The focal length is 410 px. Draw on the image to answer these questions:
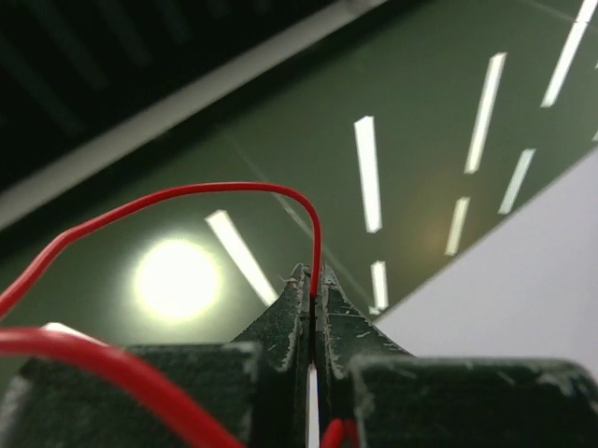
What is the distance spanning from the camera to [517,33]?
4.092 feet

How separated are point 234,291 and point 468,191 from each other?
0.61 metres

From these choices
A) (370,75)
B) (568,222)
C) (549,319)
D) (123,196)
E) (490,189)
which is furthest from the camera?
(370,75)

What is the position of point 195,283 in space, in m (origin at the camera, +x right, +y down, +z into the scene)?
(-0.249, 0.143, 0.986)

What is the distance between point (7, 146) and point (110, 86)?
321mm

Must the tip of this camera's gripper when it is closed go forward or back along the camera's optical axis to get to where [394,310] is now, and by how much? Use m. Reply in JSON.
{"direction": "forward", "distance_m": 0.642}

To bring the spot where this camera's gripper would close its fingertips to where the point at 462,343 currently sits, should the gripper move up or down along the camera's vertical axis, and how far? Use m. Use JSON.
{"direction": "down", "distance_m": 0.203}

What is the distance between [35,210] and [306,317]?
4.405 ft

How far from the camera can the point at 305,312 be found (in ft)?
0.33

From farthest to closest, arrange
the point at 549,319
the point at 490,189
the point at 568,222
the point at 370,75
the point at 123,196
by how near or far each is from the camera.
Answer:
the point at 370,75 > the point at 123,196 > the point at 490,189 > the point at 568,222 > the point at 549,319

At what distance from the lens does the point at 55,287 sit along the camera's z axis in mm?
1054

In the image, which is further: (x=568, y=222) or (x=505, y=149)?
(x=505, y=149)

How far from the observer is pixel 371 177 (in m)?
1.06

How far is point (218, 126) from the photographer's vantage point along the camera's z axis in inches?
49.75

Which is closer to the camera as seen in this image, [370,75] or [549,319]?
[549,319]

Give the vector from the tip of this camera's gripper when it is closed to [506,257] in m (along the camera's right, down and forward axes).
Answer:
(0.416, 0.048, 0.650)

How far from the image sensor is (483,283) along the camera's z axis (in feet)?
2.56

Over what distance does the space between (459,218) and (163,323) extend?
0.73 metres

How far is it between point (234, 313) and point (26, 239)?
67.7cm

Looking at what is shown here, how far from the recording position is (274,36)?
140.9cm

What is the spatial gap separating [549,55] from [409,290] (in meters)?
0.88

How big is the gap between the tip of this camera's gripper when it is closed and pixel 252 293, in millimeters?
819

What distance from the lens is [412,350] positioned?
2.441 ft

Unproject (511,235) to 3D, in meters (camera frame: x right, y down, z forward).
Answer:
(0.442, 0.024, 0.818)

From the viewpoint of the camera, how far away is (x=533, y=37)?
4.014ft

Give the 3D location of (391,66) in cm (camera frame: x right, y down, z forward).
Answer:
(29.2, -49.9, 126.5)

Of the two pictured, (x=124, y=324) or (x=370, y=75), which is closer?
(x=124, y=324)
